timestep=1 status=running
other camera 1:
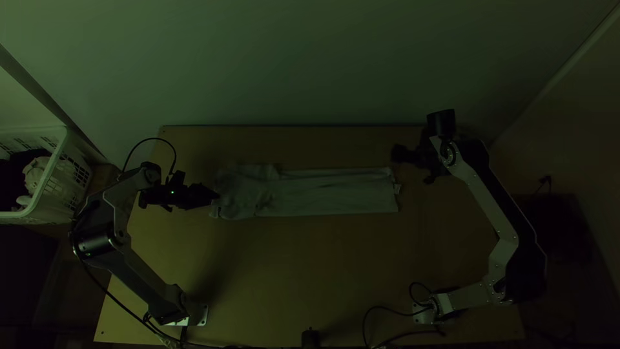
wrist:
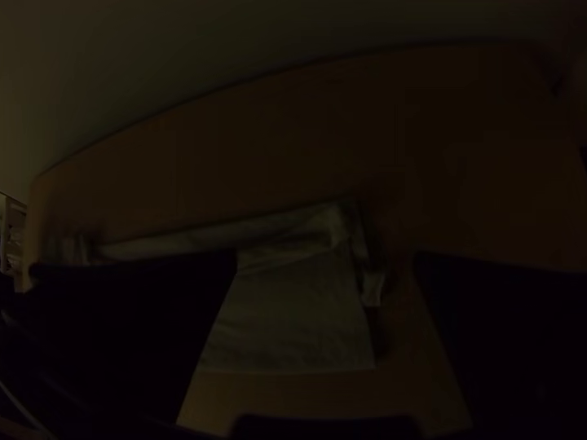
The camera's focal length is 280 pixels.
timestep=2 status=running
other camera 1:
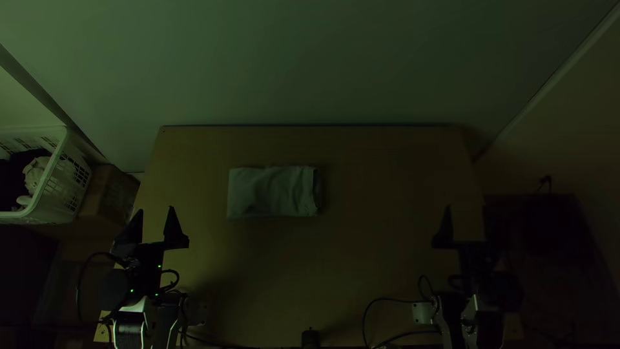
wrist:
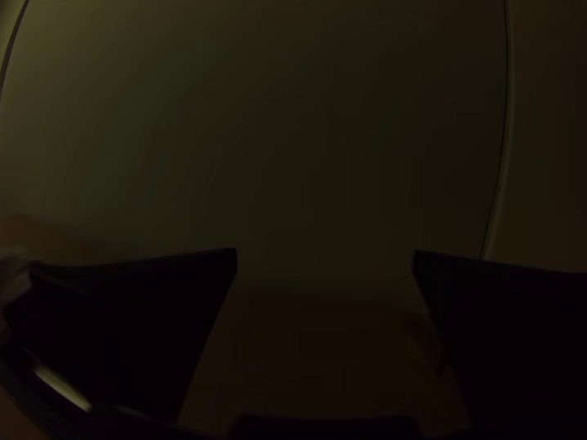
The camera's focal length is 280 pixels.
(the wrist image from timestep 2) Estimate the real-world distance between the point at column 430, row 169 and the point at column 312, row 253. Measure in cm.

around 33.3 cm

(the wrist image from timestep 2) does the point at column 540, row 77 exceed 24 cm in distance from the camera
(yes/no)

yes

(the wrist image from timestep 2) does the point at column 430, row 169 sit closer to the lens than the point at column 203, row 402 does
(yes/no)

no

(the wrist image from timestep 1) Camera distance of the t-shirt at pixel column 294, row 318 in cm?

around 27.8 cm

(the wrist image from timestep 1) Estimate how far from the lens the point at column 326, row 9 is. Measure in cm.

around 27.5 cm

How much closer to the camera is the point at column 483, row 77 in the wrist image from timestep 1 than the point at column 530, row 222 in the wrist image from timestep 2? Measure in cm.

25.1 cm

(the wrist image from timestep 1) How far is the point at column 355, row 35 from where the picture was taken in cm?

around 31.7 cm

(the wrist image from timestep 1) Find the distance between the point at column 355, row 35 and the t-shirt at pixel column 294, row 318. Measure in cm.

around 36.6 cm

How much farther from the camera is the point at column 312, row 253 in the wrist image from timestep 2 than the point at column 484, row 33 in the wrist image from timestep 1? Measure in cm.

34.3 cm

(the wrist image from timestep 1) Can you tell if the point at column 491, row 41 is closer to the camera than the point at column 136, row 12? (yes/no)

no

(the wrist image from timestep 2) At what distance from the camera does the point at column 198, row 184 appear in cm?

around 60.1 cm

